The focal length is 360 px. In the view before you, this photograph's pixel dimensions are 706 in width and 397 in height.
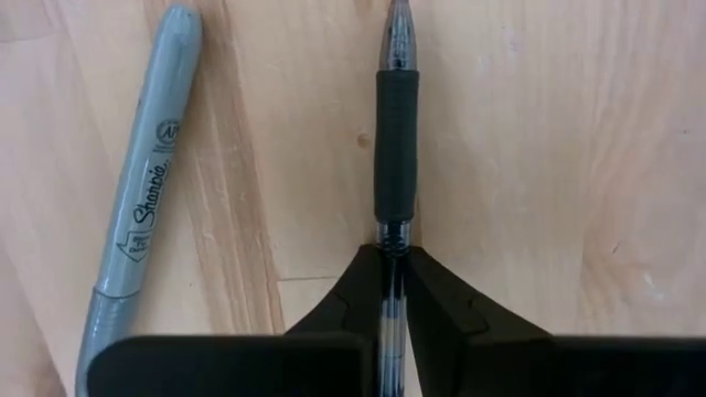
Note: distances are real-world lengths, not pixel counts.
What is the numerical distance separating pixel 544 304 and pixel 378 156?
76 mm

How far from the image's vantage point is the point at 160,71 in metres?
0.091

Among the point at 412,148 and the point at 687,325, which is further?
the point at 687,325

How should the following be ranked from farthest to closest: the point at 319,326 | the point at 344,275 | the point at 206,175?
the point at 206,175 > the point at 344,275 > the point at 319,326

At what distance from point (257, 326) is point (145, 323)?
42 mm

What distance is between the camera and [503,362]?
0.045 meters

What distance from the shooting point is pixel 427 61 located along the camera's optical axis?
95 millimetres

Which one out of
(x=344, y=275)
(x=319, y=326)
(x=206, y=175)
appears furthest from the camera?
(x=206, y=175)

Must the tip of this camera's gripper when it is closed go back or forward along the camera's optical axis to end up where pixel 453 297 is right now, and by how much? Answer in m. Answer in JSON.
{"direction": "back", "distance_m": 0.038}

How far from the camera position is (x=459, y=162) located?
10.4 centimetres

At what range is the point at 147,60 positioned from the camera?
9.9cm

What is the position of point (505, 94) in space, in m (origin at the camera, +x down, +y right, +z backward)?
(-0.029, 0.041, -0.097)

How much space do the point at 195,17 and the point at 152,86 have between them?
2.1cm

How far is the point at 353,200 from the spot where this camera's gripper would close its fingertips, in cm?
2.2

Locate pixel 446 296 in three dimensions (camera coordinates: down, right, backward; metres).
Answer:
(0.019, 0.019, -0.072)

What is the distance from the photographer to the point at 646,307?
0.377ft

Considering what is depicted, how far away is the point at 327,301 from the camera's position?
70mm

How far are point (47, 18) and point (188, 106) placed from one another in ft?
0.141

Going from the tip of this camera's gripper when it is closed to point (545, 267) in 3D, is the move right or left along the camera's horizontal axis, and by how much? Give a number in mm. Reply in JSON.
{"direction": "right", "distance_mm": 50}

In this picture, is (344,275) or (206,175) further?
(206,175)

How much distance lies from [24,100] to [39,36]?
20 millimetres

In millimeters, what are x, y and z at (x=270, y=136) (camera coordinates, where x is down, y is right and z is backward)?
(-19, -25, -105)

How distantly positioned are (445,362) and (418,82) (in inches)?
2.58

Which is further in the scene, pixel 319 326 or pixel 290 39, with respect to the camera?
pixel 290 39

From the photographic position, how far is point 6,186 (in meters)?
0.115

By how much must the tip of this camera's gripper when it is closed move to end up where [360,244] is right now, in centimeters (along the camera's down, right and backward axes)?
(-0.5, -0.9, -0.4)

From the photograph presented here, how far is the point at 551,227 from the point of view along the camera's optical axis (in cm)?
10.8
